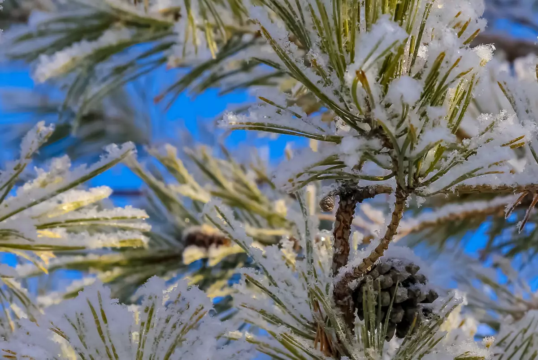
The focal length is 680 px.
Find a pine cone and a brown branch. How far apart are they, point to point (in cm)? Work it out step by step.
Pine cone: at (400, 295), depth ~ 36.8 cm
Brown branch: at (368, 261), depth ~ 33.5 cm
Offset in the image plane ~ 3.1 cm
Depth offset = 36.8 - 33.5 = 3.3 cm
Straight-line distance = sqrt(offset in the image plane**2 + depth offset**2) = sqrt(3.1**2 + 3.3**2) = 4.5 cm
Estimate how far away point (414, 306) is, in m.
0.379
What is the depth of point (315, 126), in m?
0.336
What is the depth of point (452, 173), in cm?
32.2
